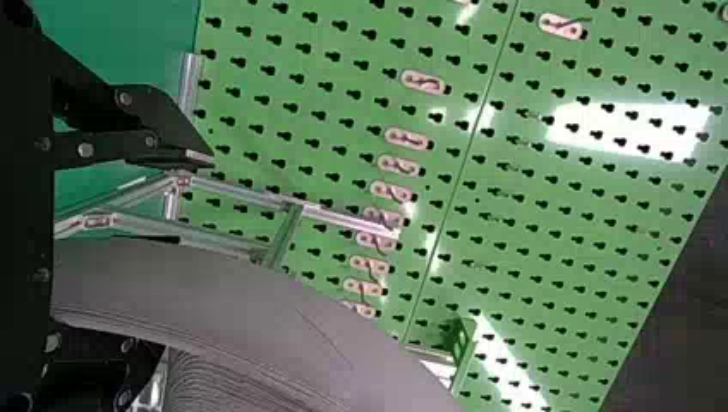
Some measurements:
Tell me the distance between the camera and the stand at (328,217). 0.677 metres
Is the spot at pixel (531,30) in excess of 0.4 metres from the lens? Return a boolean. True
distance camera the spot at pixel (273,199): 0.669 metres
